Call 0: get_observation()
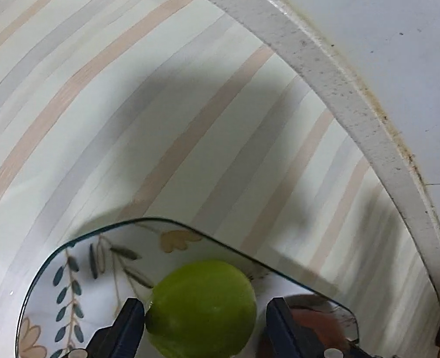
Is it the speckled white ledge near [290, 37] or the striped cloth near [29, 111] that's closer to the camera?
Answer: striped cloth
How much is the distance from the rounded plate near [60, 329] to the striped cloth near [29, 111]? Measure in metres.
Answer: 0.135
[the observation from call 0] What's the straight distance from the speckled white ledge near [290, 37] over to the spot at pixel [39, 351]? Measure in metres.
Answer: 0.277
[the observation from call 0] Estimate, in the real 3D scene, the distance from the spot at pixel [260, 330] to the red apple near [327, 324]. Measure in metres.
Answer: 0.046
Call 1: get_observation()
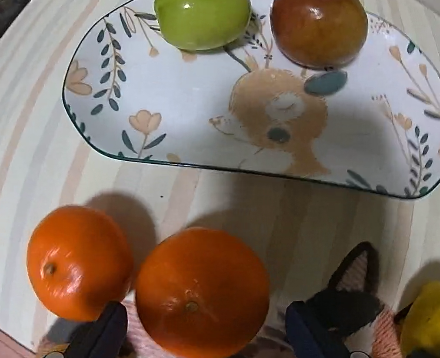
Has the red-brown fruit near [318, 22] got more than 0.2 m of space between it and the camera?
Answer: No
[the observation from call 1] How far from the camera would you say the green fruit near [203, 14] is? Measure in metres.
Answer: 0.133
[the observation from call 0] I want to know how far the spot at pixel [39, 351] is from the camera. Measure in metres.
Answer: 0.101
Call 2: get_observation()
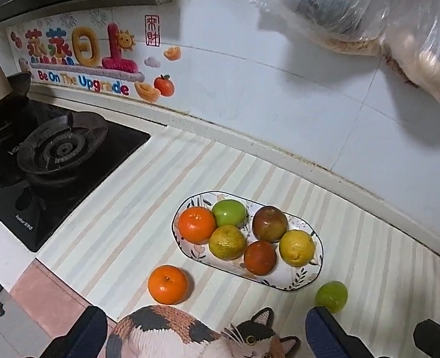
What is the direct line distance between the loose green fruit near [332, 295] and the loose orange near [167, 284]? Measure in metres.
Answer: 0.262
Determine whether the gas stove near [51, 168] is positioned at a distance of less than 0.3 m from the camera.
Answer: No
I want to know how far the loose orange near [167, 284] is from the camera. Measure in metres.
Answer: 0.361
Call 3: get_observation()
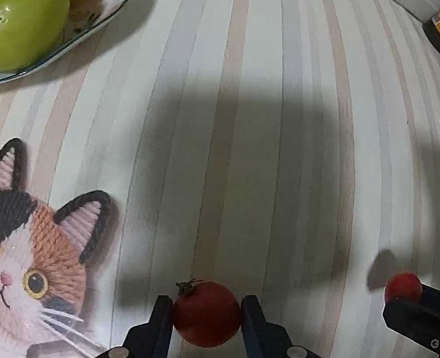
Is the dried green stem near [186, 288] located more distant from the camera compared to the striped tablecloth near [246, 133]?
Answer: No
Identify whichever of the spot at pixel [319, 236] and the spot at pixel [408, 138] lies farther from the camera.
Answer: spot at pixel [408, 138]
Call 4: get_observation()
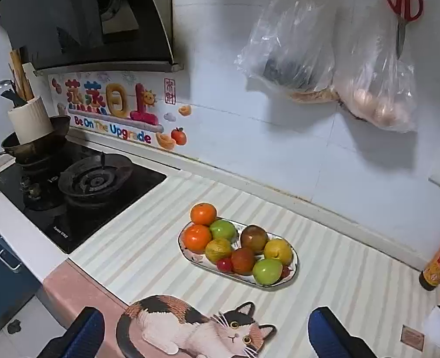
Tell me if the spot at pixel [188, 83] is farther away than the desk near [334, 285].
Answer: Yes
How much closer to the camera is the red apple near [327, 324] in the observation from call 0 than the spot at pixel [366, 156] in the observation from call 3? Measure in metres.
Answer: 0.025
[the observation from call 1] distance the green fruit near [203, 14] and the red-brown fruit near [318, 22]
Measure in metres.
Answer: 0.064
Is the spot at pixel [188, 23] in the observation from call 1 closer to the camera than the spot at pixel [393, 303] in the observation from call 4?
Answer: Yes
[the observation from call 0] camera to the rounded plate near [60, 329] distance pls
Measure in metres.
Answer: 0.115
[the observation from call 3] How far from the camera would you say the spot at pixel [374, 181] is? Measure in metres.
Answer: 0.168
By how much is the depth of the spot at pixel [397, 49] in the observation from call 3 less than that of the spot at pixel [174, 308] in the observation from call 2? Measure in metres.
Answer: 0.156
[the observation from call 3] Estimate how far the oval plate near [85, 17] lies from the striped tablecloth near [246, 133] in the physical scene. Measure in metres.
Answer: 0.134
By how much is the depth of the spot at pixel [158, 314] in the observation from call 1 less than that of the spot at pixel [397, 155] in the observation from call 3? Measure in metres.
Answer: 0.085
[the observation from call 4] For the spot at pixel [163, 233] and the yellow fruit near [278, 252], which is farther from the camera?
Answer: spot at pixel [163, 233]
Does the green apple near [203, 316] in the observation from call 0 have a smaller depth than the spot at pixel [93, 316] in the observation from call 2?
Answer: No
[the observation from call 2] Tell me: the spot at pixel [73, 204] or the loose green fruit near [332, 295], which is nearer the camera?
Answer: loose green fruit near [332, 295]
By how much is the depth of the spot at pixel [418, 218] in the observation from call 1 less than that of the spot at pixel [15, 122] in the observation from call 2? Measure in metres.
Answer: 0.509
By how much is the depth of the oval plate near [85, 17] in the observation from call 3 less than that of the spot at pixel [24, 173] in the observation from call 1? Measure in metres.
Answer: 0.029
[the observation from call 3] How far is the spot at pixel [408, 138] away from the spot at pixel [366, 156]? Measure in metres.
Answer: 0.066
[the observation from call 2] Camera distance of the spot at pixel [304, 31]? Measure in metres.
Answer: 0.374
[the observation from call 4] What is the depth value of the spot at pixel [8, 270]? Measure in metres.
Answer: 0.997
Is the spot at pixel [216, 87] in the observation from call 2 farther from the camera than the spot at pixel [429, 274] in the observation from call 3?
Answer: Yes
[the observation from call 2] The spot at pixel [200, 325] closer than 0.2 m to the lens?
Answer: No
